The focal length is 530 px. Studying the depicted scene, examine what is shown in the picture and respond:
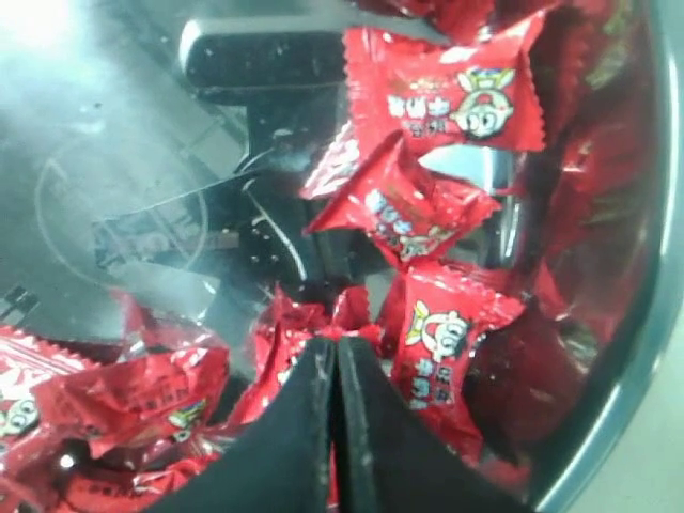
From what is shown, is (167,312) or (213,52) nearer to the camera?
(213,52)

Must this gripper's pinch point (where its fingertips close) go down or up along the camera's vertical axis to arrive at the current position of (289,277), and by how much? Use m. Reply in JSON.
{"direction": "up", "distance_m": 0.021}

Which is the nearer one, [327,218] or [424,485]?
[424,485]

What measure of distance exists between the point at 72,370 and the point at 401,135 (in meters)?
0.095

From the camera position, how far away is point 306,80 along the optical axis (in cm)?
11.3

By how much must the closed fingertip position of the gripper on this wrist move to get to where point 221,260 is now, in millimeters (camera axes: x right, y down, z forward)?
(-28, -26, 7)

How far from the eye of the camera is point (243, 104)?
0.375 ft

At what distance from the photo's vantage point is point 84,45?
0.108m

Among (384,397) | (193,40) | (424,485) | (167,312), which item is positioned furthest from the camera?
(167,312)

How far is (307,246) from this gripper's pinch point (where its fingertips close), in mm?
30

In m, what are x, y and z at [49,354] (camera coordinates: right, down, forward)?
(-0.070, 0.029, 0.129)

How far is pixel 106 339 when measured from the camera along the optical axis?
132 mm

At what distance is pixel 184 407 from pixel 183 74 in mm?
75

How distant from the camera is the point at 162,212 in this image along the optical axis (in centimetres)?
12.2

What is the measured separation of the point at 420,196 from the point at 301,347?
4.6cm

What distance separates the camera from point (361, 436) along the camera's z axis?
7.7 cm

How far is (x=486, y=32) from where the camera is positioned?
0.103 meters

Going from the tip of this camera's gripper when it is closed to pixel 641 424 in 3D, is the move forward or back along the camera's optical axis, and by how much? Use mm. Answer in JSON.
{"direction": "forward", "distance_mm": 38}

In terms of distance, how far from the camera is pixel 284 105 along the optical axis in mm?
115

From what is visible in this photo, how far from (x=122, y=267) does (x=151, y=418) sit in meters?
0.035

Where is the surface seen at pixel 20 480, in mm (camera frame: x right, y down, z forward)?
(-73, 57, 122)

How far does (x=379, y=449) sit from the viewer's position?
74mm

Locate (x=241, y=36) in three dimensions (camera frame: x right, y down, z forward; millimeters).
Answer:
(-21, -41, 110)

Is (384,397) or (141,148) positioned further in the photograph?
(141,148)

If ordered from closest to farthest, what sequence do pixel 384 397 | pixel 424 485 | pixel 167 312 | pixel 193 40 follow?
pixel 424 485
pixel 384 397
pixel 193 40
pixel 167 312
